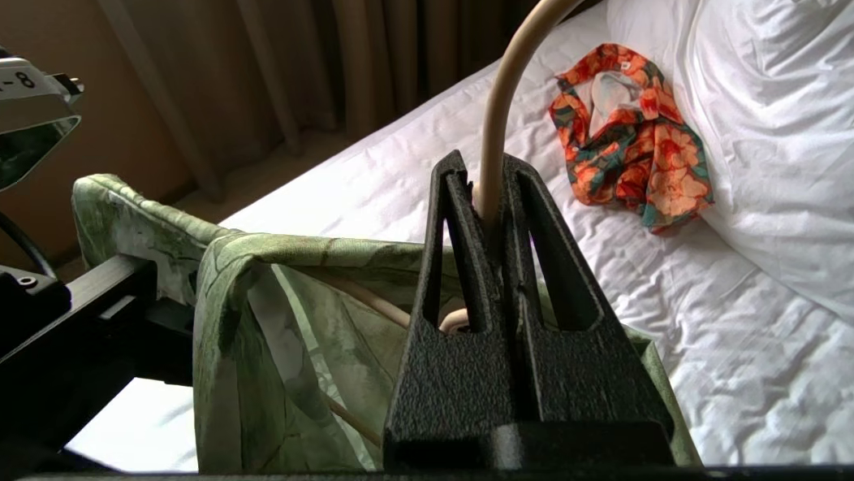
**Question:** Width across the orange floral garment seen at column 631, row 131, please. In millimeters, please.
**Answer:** about 237 millimeters

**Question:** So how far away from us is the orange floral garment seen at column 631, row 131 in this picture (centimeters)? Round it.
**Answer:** about 93 centimeters

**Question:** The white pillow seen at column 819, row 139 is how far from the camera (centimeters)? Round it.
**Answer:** about 78 centimeters

